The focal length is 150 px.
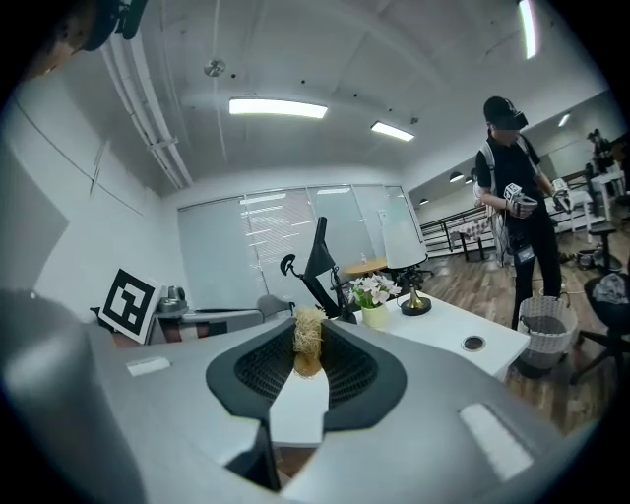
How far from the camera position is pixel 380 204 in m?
3.267

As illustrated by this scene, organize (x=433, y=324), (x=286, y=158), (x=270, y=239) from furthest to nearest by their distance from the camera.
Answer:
1. (x=286, y=158)
2. (x=270, y=239)
3. (x=433, y=324)

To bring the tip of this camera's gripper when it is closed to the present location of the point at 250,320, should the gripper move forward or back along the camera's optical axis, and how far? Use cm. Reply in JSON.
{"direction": "forward", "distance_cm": 5.7}

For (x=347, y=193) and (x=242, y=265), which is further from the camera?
(x=347, y=193)

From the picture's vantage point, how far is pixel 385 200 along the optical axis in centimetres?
336.1

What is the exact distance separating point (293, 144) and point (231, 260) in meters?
2.373

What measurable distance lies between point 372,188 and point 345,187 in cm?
82.2

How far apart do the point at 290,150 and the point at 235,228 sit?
1.850m

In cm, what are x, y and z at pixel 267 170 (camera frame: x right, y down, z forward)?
(-79.2, -133.7, 237.9)

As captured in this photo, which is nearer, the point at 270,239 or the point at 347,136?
the point at 270,239

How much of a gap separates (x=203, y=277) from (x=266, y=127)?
8.308 ft

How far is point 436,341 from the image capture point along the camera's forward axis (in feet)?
1.013

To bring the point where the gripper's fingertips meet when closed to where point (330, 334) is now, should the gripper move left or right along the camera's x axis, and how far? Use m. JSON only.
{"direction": "right", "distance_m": 0.019}

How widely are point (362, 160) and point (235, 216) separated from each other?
318.9 cm

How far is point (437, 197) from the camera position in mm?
3355

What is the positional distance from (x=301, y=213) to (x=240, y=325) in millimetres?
2444

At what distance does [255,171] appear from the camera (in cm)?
229.9

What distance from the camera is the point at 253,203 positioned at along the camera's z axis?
2.224 meters

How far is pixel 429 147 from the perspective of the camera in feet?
8.992

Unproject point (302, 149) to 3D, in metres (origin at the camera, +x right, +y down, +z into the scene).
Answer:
(-0.196, -1.957, 2.653)

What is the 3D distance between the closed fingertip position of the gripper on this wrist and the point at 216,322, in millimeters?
105

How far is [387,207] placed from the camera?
131.65 inches

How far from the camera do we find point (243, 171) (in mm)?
2220

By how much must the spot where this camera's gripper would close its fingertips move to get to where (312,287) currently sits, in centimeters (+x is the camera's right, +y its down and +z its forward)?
(0.6, 31.3, 119.9)

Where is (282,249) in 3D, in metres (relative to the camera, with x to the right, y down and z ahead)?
(-0.474, 0.036, 2.278)

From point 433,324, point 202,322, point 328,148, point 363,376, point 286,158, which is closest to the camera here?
point 363,376

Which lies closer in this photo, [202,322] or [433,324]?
[202,322]
